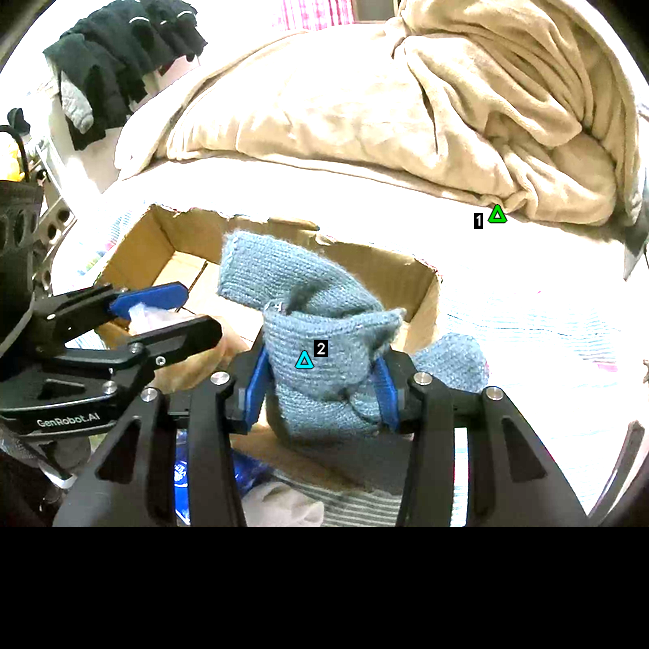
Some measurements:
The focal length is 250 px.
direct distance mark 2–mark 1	332 millimetres
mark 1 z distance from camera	276 millimetres
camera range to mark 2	86 millimetres
